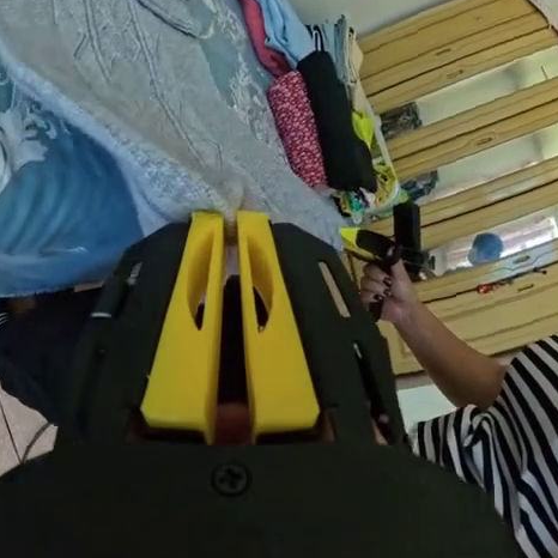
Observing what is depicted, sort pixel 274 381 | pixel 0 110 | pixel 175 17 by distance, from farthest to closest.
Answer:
pixel 175 17 > pixel 0 110 > pixel 274 381

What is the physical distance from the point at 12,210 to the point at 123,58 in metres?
0.315

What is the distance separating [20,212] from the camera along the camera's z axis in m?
0.270

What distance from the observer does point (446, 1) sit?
1542mm

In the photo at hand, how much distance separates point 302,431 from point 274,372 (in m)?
0.014

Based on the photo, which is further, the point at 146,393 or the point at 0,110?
the point at 0,110

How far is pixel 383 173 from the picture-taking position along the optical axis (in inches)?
53.46

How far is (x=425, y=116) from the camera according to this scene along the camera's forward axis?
68.53 inches

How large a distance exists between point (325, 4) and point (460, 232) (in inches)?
57.59

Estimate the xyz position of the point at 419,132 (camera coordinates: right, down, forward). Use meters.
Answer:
(0.850, -0.818, 1.764)

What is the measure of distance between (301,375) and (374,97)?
212.3 centimetres

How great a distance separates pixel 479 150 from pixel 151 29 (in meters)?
1.832

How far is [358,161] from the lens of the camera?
3.326ft

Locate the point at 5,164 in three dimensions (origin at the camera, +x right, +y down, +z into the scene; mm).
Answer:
(-268, -104, 244)

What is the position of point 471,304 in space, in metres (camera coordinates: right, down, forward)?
(1.100, 0.176, 1.786)

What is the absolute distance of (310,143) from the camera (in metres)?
0.973

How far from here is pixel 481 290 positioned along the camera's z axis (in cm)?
175.3

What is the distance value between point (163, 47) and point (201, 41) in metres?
0.226

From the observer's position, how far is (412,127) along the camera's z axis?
5.847ft

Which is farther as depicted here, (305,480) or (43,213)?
(43,213)

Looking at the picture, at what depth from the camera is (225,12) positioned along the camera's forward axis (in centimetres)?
87.7

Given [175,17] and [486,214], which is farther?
[486,214]

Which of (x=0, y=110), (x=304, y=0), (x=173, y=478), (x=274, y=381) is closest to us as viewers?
(x=173, y=478)
